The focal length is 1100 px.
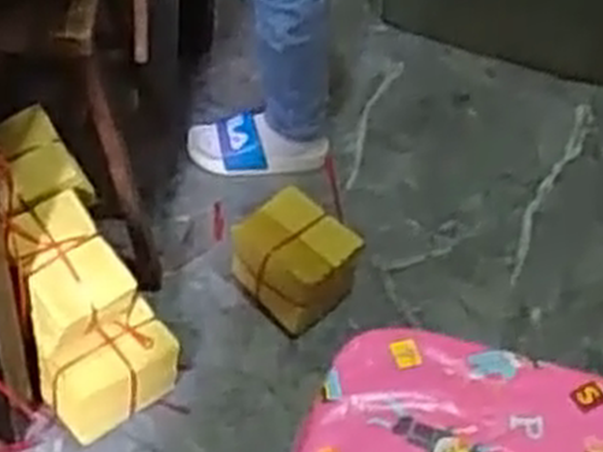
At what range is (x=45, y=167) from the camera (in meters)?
1.390

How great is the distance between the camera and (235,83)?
1919 mm

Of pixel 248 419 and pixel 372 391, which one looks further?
pixel 248 419

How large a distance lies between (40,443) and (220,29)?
2.856 ft

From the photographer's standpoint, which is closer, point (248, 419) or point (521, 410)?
point (521, 410)

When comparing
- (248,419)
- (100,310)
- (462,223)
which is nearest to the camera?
(100,310)

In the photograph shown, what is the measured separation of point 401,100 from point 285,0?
40.5 cm

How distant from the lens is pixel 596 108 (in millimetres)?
1897

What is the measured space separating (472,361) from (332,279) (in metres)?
0.850

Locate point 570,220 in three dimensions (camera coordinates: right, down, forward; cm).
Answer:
(43.6, -0.9, 177.9)

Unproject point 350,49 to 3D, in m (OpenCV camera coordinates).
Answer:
(0.091, -0.326, 2.039)

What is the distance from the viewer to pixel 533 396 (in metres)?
0.717

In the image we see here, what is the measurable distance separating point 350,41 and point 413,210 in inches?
15.46

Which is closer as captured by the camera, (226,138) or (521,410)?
(521,410)

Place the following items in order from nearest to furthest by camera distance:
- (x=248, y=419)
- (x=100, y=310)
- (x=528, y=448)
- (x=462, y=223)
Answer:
(x=528, y=448) < (x=100, y=310) < (x=248, y=419) < (x=462, y=223)

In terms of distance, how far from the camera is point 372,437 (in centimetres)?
69.1

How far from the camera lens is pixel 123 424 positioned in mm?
1449

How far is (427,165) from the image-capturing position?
5.975ft

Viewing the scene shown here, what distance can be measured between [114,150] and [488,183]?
0.667 meters

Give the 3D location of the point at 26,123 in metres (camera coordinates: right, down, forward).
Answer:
(-0.345, -0.128, 1.378)

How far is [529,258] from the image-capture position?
1.725 metres

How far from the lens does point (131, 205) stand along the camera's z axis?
143.1 cm

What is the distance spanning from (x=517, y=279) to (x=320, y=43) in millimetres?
477
